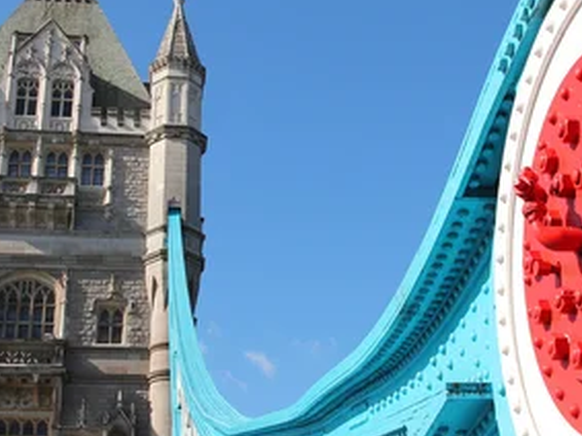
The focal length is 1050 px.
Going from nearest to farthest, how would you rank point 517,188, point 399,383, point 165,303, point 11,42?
point 517,188 < point 399,383 < point 165,303 < point 11,42

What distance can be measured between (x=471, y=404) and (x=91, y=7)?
2807cm

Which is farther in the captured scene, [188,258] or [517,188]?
[188,258]

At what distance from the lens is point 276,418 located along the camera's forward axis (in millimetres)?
9092

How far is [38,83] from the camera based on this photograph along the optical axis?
27524mm

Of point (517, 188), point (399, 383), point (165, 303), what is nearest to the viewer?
point (517, 188)

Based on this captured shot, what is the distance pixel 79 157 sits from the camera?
26410 mm

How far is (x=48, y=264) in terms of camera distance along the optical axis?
24748 mm

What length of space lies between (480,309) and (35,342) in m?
19.7

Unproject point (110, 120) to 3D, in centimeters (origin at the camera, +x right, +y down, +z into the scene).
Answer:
(-465, -251, 2707)

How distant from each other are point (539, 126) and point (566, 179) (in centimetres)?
50

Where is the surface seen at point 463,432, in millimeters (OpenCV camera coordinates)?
(836, 1041, 5077)

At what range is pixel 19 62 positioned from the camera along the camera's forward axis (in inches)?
1095

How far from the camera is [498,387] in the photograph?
181 inches

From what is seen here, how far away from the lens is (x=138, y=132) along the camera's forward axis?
2690 centimetres

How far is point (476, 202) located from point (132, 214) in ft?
70.0

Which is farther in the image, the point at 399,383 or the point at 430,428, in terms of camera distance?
the point at 399,383

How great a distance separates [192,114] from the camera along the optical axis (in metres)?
26.7

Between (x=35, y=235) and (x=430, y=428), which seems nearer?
(x=430, y=428)

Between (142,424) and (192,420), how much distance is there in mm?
6932

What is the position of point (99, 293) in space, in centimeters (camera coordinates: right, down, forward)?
(-449, 176, 2464)

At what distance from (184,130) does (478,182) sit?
21.8 metres

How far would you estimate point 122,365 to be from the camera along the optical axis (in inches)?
936
